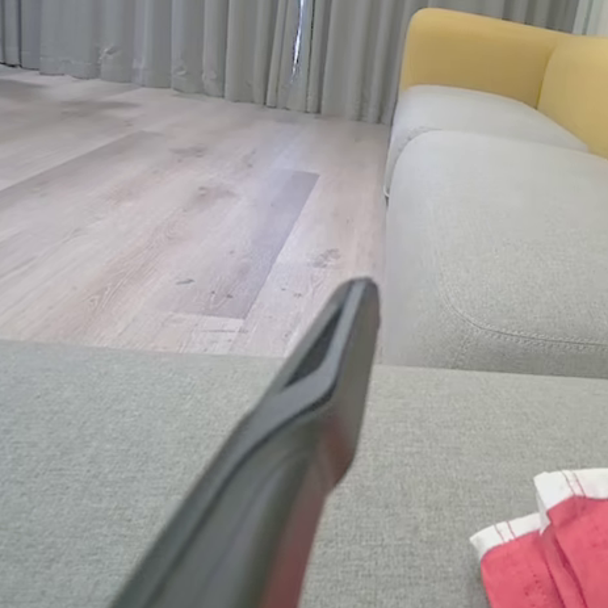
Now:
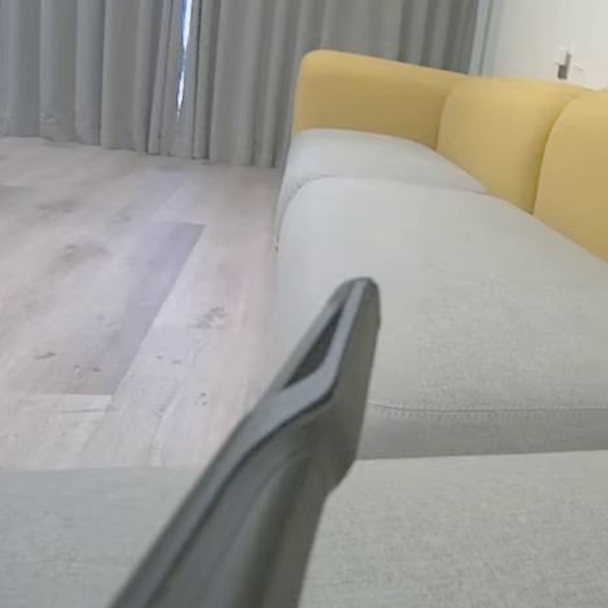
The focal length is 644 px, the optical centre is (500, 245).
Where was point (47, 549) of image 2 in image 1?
[241, 406]
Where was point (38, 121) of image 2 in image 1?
[170, 73]
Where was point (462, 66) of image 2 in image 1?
[567, 23]
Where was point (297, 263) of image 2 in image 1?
[413, 206]
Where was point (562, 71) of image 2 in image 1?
out of view
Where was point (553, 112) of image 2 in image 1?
out of view
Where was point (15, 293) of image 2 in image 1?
[156, 226]
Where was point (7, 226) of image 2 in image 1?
[147, 167]
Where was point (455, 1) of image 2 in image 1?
out of view
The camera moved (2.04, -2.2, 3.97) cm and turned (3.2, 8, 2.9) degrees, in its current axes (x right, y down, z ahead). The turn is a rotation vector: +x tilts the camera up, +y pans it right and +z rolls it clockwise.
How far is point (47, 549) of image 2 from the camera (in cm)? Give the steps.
Match in image 1: (241, 406)
Lens distortion: too large to triangulate
Estimated depth ~ 28.2 cm
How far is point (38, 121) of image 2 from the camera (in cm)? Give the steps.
Match in image 1: (170, 73)
Lens distortion: too large to triangulate
Estimated depth ~ 307.8 cm
